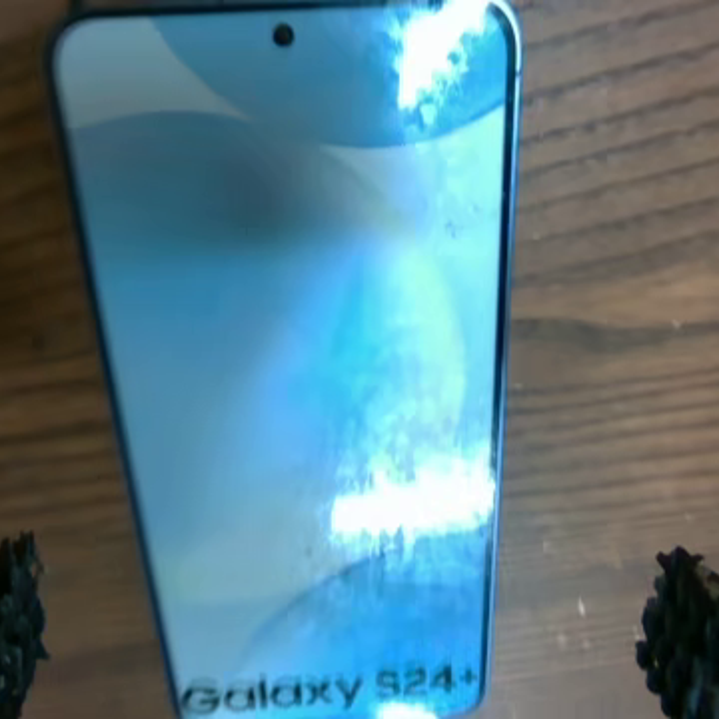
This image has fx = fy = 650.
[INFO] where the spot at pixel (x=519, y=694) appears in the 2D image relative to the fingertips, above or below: below
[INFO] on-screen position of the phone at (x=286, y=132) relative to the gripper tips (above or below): above
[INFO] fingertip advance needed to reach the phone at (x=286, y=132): 1.5 in
